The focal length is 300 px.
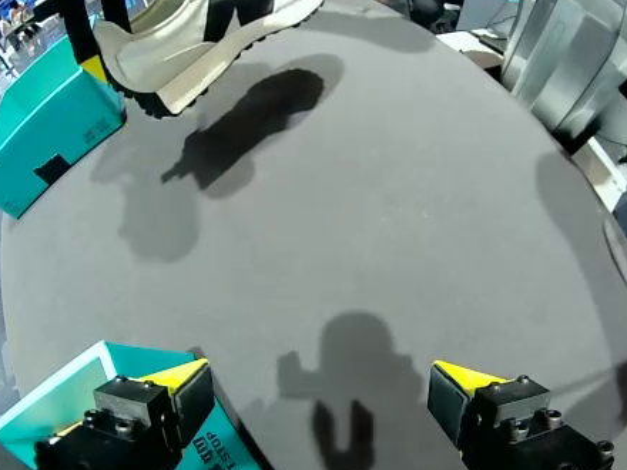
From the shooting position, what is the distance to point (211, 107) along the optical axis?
41.5 centimetres

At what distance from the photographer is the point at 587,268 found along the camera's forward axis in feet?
0.93

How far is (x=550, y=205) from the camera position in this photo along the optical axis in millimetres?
323

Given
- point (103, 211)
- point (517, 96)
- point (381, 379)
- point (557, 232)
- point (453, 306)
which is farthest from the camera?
point (517, 96)

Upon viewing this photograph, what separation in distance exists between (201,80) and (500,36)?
3.946 ft

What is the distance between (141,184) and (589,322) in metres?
0.63

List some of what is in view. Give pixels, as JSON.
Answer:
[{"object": "shoe", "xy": [224, 3]}]

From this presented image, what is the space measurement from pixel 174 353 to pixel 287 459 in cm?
14.8

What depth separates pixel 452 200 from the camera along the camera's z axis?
1.089 feet

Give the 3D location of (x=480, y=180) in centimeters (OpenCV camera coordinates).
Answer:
(21.3, -7.5, 34.2)

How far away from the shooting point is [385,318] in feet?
0.93

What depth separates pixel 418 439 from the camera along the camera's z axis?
0.23 m

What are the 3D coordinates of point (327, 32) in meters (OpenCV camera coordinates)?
(0.018, -0.395, 0.488)

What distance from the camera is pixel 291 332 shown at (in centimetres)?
28.4

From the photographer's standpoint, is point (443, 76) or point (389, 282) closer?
point (389, 282)

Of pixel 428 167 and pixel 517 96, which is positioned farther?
pixel 517 96

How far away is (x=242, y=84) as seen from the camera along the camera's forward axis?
431mm

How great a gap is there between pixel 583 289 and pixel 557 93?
1.880 ft
